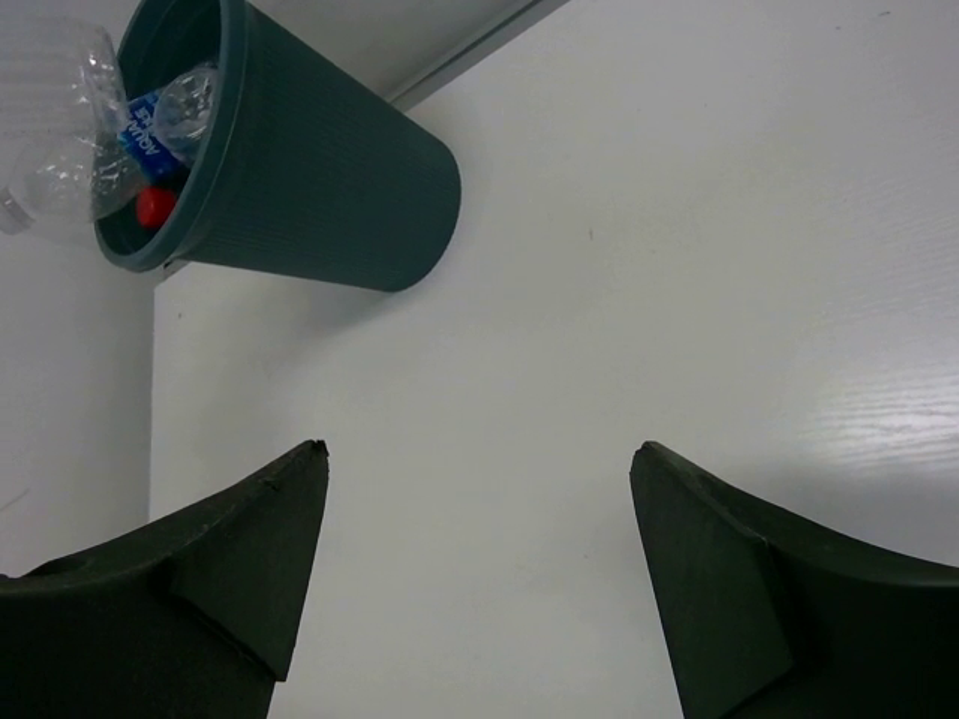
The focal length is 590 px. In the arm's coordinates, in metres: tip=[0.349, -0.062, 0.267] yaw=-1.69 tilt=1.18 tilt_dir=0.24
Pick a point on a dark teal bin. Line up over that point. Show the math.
Dark teal bin: pixel (315, 183)
Spot straight below the gripper: (776, 464)
Offset right in the image ≈ -0.255 m
Offset up in the image ≈ 0.206 m
Image right, in the arm's axes = (cos(yaw), sin(yaw)) = (cos(-1.69), sin(-1.69)) = (-0.119, -0.993)
Image up, in the arm's axes = (-sin(yaw), cos(yaw)) = (0.993, -0.119)
Move = offset right × image right + offset up × image up = -0.255 × (-0.119, -0.993) + 0.206 × (0.993, -0.119) = (0.235, 0.229) m
New position = tip + move = (0.349, -0.062) + (0.235, 0.229) = (0.584, 0.167) m
Distance to move = √(0.235² + 0.229²) = 0.328 m
Already lined up (within 0.02 m)? 0.328 ≥ 0.02, so no
